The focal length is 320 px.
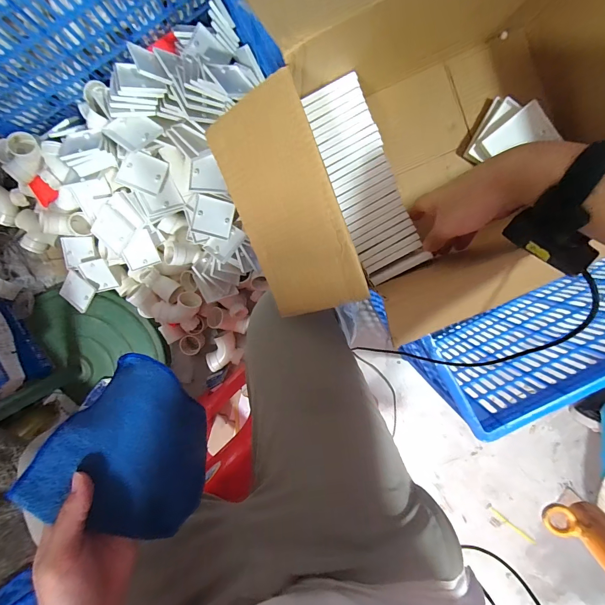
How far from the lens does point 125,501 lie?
10.80 inches

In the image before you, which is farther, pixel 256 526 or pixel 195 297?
pixel 195 297

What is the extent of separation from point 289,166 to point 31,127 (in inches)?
31.33

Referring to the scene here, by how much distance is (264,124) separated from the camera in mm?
304

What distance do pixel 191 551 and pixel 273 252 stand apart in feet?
1.10

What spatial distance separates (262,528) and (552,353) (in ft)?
2.03

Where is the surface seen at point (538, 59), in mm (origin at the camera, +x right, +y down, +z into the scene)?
(318, -327, 432)

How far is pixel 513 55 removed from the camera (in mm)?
451

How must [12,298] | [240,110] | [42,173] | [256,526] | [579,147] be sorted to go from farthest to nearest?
[12,298], [42,173], [256,526], [240,110], [579,147]

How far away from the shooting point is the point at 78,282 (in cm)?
83.1

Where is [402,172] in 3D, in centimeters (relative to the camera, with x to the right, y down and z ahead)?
(14.5, -19.0, 46.9)

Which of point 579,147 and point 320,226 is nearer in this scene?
point 579,147

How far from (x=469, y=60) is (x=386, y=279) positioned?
12.63 inches

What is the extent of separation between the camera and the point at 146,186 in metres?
0.69

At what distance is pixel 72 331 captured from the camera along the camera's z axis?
86.6 centimetres

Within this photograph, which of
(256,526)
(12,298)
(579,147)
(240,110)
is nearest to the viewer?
(579,147)

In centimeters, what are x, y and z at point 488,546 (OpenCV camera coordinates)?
(56.5, 73.9, 97.4)

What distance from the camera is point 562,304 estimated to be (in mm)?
776

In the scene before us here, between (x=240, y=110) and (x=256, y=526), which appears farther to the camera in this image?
(x=256, y=526)

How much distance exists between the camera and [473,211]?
0.923ft

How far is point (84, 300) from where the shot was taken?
2.764 ft

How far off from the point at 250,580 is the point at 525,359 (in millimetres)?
630

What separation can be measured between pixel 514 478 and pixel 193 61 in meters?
1.39
